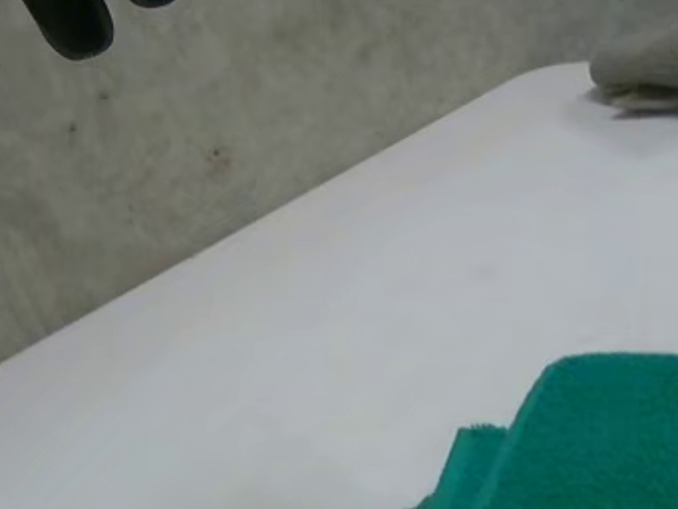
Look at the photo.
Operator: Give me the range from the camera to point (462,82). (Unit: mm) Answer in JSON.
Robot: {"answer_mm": 913}
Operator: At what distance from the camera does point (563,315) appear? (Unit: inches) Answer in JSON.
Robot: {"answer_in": 15.9}
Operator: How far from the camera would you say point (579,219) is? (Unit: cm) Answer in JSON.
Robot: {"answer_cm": 49.8}
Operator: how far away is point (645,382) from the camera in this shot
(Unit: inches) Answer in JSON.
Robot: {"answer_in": 11.7}
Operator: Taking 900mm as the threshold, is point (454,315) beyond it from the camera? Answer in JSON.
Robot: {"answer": false}
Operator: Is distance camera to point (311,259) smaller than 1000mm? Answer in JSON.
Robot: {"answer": true}
